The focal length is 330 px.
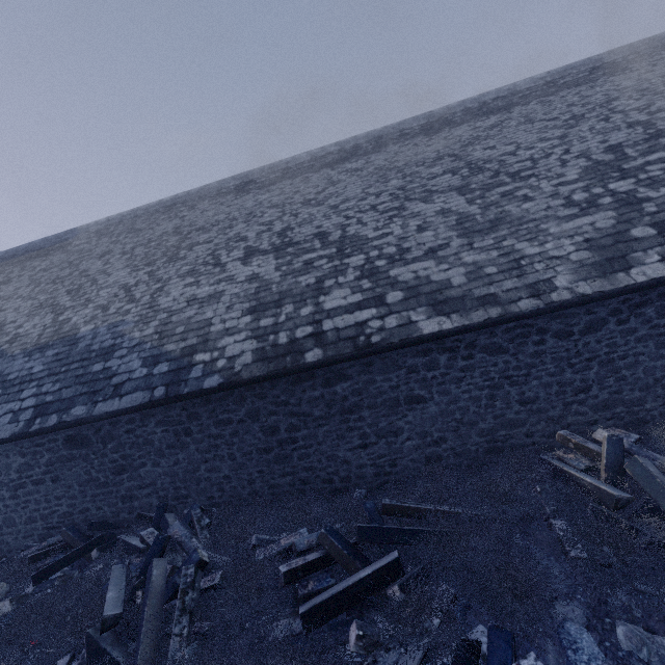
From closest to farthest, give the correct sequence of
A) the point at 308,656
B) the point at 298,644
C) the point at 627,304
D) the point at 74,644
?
the point at 308,656 < the point at 298,644 < the point at 74,644 < the point at 627,304

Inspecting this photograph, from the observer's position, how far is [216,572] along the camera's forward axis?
15.6 feet

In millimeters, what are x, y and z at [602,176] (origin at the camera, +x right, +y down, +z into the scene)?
(5791, -3358, 7141)

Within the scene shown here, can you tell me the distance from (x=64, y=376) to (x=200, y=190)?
26.1 ft

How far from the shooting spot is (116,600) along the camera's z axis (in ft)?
15.7

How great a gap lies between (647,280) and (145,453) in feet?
31.5

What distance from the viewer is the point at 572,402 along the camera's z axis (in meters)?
5.86

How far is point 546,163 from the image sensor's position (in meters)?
8.01

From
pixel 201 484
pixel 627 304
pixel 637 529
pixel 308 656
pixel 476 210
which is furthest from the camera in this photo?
pixel 476 210

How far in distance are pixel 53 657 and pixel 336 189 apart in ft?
36.3

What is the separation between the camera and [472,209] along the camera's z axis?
7.68m

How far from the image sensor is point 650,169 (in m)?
6.83

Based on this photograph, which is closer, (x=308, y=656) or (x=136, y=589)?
(x=308, y=656)

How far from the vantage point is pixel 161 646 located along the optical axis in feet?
13.3

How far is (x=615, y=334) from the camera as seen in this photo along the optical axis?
5625mm

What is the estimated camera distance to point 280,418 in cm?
645

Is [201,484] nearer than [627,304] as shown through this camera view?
No

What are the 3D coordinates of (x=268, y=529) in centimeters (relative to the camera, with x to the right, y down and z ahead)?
(-110, 340, 575)

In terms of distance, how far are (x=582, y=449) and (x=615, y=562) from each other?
6.93 feet

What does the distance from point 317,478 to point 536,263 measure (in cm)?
581

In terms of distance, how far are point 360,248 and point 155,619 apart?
23.9 feet

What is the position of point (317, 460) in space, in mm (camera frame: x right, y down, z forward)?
(-294, 2507, 6496)

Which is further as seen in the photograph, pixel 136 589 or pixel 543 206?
pixel 543 206
